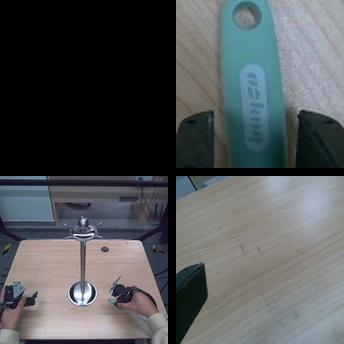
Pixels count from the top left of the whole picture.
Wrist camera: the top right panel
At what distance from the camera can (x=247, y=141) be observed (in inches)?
4.02

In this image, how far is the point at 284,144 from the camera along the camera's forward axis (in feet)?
0.33

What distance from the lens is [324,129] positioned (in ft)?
0.28

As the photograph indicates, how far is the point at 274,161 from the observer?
0.09 m

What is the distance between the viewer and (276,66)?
0.11 meters

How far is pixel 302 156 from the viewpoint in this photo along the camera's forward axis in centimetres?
9.2

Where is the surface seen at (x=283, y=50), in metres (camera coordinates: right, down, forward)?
(0.007, -0.010, 0.114)

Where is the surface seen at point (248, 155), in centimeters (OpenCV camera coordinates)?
(-0.3, 1.9, 9.9)

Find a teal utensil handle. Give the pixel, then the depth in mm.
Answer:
(254, 100), 108 mm

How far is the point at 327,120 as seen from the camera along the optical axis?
9.0 centimetres

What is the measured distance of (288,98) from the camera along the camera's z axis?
0.12m

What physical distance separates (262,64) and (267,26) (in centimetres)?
1.1
